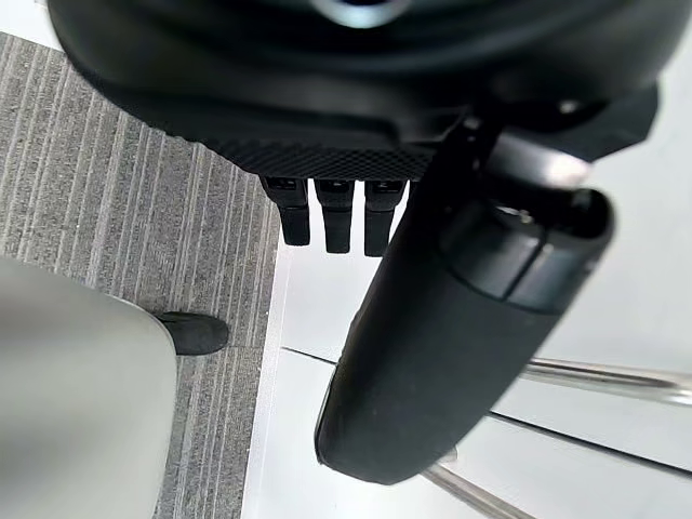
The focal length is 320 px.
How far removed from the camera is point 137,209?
0.544 metres

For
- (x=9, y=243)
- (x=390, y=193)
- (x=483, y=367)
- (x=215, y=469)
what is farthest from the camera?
(x=215, y=469)

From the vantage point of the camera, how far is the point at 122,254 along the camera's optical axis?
52.9 cm

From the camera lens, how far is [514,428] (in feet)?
0.574

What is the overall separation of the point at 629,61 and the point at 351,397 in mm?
73

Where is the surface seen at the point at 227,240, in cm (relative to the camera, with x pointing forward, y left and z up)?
(60.8, 25.2, 6.3)

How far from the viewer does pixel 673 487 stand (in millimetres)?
119

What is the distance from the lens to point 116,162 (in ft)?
1.753

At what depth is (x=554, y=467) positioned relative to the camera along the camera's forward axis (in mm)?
155

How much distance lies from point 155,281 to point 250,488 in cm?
39.1

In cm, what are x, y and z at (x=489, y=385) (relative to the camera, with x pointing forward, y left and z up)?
(6.5, -2.6, -2.2)

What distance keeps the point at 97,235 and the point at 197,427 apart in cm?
35.6

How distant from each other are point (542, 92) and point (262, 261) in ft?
2.070

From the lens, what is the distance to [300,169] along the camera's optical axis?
0.271ft

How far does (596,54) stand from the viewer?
0.135ft

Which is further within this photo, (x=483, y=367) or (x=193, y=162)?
(x=193, y=162)

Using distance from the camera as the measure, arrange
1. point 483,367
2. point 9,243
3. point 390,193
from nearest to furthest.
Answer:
1. point 483,367
2. point 390,193
3. point 9,243

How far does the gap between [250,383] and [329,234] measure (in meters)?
0.527

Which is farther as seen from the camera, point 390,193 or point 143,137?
point 143,137

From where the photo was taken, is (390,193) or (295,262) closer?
(390,193)

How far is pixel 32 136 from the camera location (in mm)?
482

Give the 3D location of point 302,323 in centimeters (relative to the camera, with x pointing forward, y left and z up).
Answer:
(48.1, 8.8, -7.4)

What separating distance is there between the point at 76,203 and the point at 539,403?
66.0 cm
